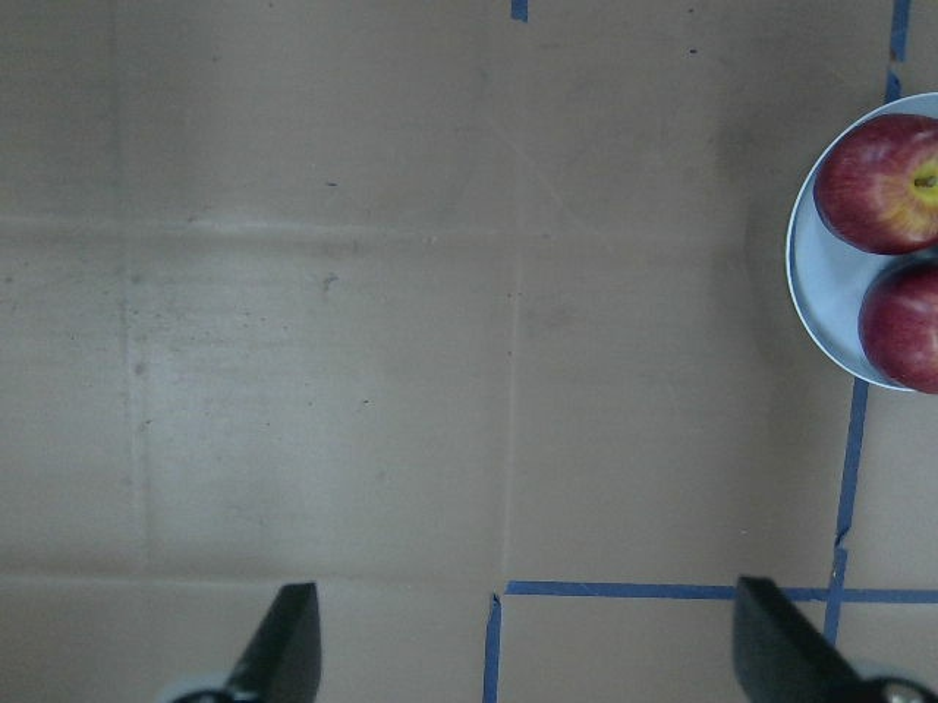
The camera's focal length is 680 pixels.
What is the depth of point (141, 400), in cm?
44.5
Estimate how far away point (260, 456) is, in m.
0.451
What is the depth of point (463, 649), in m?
0.475
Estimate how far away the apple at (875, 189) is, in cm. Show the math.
Real size ~ 7.4 cm
Opposite edges: (875, 117), (875, 252)
Size in the image = 252 - 117 = 135 px
Distance = focal length * real size / size in the image = 680 * 7.4 / 135 = 37.3 cm
